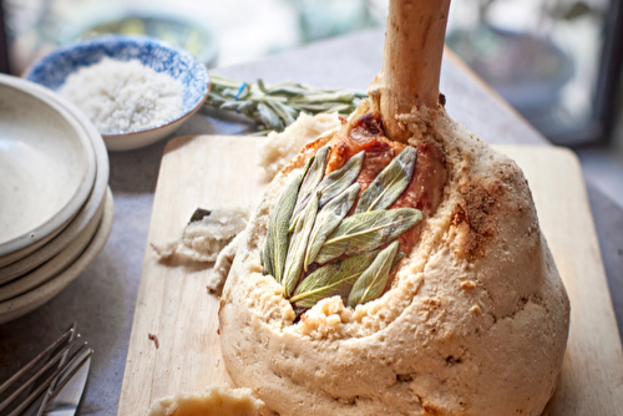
- real length of the ceramic bowl of salt at pixel <127, 86>: 5.8 inches
- the sage sprig at pixel <278, 101> / the ceramic bowl of salt at pixel <127, 86> distance: 5.0 inches
- the blue patterned bowl at pixel <126, 52> longest visible dimension: 5.8 inches
